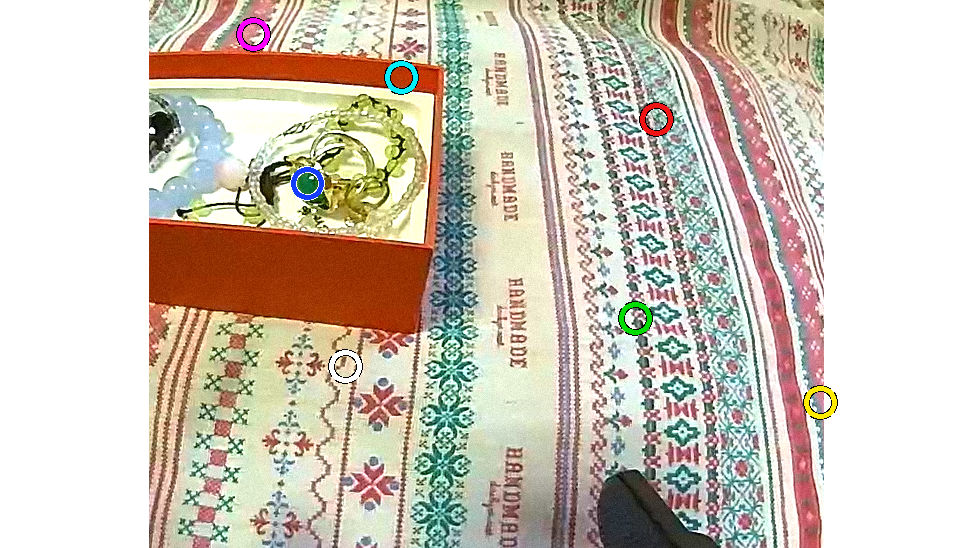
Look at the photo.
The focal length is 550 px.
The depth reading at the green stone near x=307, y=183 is 18 centimetres.
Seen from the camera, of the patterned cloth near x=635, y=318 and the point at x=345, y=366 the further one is the patterned cloth near x=635, y=318.
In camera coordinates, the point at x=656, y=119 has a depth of 29 centimetres.
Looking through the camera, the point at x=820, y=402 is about 22 centimetres away.
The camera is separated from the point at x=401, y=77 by 21 centimetres.
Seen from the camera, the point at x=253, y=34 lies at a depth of 28 centimetres.
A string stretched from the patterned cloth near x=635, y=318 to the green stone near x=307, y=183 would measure 14 centimetres.
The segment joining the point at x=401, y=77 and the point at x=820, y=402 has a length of 24 centimetres.
